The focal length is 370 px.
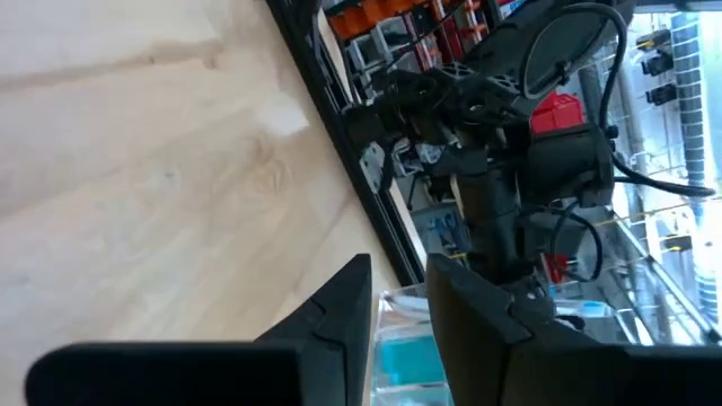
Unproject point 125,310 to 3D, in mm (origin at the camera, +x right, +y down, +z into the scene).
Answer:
(-114, 50, 173)

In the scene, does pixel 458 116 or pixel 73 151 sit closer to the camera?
pixel 73 151

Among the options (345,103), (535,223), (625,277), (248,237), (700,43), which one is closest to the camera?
(248,237)

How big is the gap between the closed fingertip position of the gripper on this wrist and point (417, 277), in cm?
46.7

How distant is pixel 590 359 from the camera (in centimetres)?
4.1

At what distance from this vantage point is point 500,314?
68 millimetres

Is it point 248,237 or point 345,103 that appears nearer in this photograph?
point 248,237

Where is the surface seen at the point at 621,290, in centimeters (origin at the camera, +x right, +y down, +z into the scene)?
(323.1, 106.6, 454.2)

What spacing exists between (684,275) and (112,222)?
5433mm

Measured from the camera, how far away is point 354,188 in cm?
48.2

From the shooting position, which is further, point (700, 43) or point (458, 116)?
point (700, 43)

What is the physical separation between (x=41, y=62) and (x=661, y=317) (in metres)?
5.719

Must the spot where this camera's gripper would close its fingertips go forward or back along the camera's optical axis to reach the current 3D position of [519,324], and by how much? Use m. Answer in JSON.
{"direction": "back", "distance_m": 0.045}

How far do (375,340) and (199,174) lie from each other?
266 millimetres

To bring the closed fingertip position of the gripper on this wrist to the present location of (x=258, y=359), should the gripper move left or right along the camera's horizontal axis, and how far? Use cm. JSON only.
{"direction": "left", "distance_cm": 2.1}

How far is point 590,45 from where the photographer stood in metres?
0.372

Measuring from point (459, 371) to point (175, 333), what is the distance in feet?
0.556

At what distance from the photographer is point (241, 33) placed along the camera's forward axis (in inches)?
13.28

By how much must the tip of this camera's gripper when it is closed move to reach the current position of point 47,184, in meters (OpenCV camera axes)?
(-0.148, -0.028, 0.049)

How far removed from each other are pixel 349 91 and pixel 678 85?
426.3 centimetres

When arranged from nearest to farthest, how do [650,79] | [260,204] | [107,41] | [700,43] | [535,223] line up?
1. [107,41]
2. [260,204]
3. [535,223]
4. [700,43]
5. [650,79]

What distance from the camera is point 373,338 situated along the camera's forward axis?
406 millimetres

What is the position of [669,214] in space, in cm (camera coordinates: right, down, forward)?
(342.1, 10.5, 404.3)

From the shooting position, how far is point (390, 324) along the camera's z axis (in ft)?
1.365

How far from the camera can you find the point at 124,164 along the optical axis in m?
0.194

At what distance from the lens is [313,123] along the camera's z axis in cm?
42.2

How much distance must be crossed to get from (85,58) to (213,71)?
4.03 inches
